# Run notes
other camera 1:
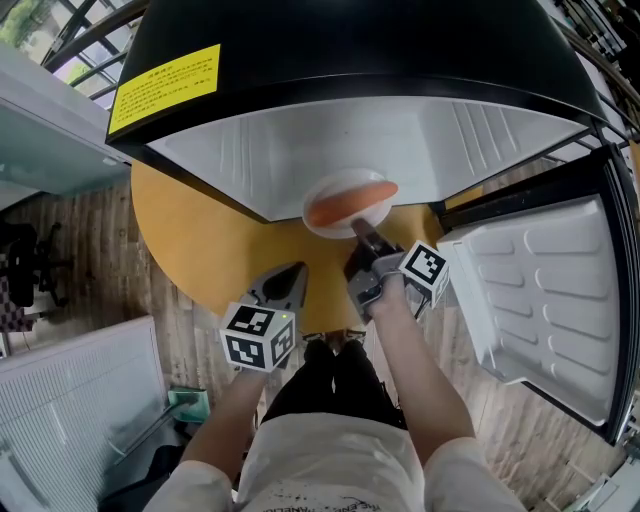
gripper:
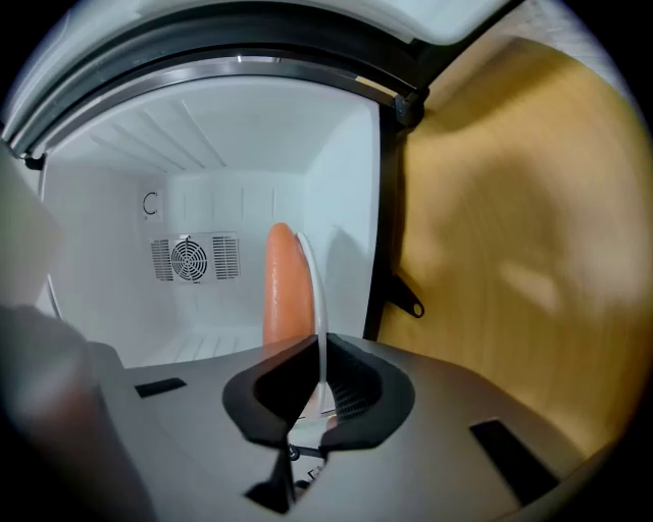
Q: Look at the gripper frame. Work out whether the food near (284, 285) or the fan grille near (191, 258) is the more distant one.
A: The fan grille.
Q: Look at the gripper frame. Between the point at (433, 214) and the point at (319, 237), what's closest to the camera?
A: The point at (433, 214).
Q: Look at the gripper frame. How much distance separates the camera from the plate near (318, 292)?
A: 11.5 centimetres.
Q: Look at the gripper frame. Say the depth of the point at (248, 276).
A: 30.0 centimetres.
